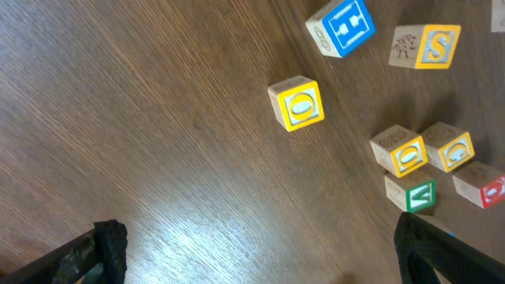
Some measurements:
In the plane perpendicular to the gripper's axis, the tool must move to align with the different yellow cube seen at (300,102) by 3.4 cm right and 1.7 cm up.
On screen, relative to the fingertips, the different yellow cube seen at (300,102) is higher.
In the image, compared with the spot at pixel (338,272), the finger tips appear higher.
